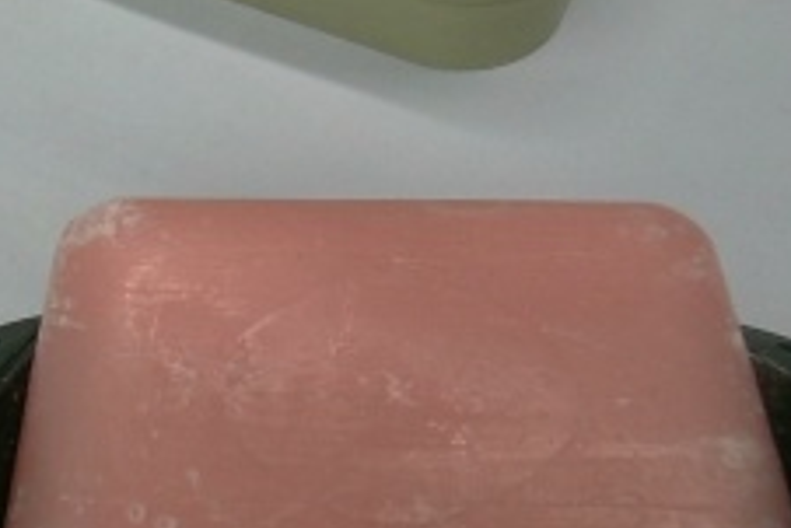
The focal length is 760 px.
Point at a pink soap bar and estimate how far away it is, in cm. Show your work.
Location: (400, 466)
Opposite edges: (23, 445), (772, 450)
Apparent size = sqrt((772 - 23)^2 + (450 - 445)^2) = 749 px
True size: about 7.1 cm
Distance from the camera = focal length * true size / apparent size = 760 * 7.1 / 749 = 7.2 cm
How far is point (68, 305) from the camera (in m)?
0.078
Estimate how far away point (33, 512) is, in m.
0.068
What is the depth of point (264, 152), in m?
0.132
